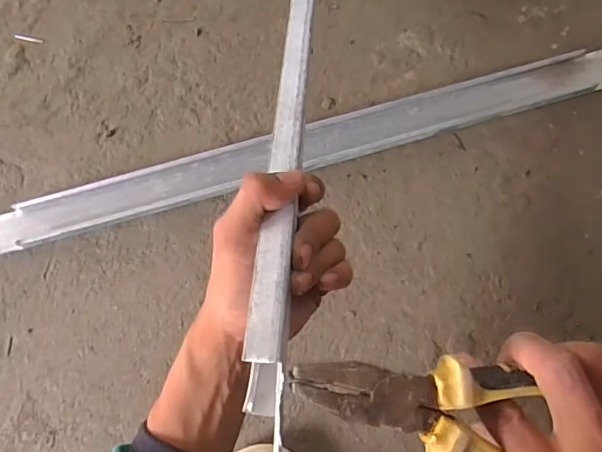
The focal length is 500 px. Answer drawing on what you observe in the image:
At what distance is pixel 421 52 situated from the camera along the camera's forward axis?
1.906ft

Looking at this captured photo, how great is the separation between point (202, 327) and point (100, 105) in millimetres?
390

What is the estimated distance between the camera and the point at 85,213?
535 millimetres

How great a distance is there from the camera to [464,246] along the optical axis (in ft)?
1.761

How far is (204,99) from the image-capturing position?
573mm

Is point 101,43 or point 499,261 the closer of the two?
point 499,261

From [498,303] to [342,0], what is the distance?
388 mm

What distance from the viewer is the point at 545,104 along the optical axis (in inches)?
21.91

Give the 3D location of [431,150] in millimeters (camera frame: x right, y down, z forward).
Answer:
(146, -84, 552)

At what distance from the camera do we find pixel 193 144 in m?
0.563

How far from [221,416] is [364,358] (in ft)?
0.845

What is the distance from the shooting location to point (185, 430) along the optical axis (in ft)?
0.923

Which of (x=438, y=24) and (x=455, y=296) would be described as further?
(x=438, y=24)

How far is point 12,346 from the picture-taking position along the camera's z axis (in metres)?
0.533

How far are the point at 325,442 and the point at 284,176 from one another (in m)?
0.337

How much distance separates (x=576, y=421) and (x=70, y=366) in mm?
482

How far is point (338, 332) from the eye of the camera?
524mm

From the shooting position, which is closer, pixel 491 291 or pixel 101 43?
pixel 491 291

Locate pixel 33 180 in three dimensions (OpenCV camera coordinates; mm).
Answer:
(-301, -51, 561)

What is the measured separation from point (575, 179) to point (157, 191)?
0.461 metres

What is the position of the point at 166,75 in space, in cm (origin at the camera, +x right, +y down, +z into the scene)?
(-15.7, -17.6, 58.0)
